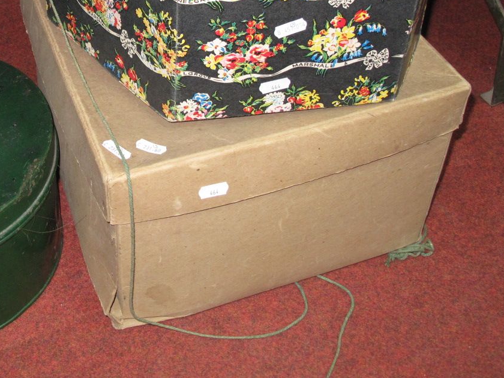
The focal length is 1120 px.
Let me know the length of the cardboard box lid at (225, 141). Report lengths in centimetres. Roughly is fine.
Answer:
42
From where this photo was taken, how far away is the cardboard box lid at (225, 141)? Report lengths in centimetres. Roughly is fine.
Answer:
117
